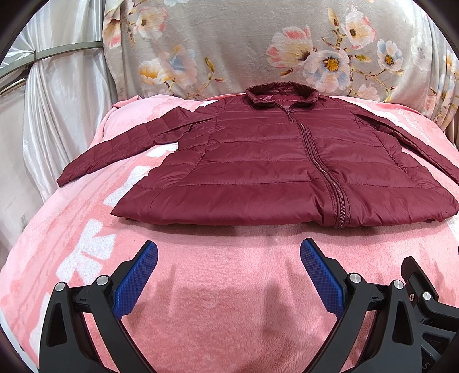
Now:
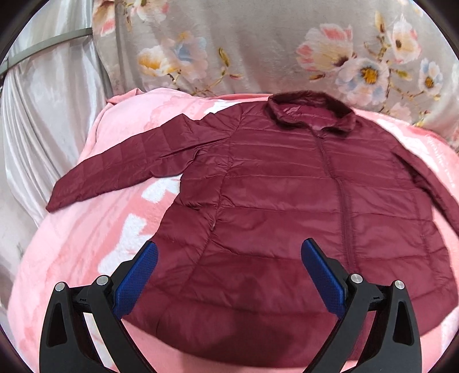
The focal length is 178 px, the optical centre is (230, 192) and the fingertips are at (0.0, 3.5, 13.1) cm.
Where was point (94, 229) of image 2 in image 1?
[104, 181]
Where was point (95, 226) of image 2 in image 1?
[105, 180]
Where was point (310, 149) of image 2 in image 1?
[281, 118]
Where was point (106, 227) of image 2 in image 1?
[115, 178]
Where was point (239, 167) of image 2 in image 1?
[223, 130]
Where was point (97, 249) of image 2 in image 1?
[105, 191]
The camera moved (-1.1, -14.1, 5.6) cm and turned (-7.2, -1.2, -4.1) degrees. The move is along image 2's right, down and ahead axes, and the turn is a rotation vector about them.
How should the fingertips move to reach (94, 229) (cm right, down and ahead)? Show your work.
In image 1: (104, 181)
Lens distortion: too large to triangulate
Depth ≈ 24.0 cm
Right of the camera ≈ -24.0 cm
Down from the camera ≈ 6.5 cm
From the fingertips = (right, down, depth) - fingertips = (-24.0, 6.5, 24.0) - (0.0, 3.5, 13.1) = (-24.0, 3.0, 10.9) cm
Between the fingers? no
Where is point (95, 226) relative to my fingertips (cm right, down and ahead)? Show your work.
In image 1: (105, 180)
Lens distortion: too large to triangulate
Depth ≈ 24.3 cm
Right of the camera ≈ -23.8 cm
Down from the camera ≈ 6.1 cm
From the fingertips = (right, down, depth) - fingertips = (-23.8, 6.1, 24.3) - (0.0, 3.5, 13.1) = (-23.8, 2.6, 11.2) cm
Between the fingers? no
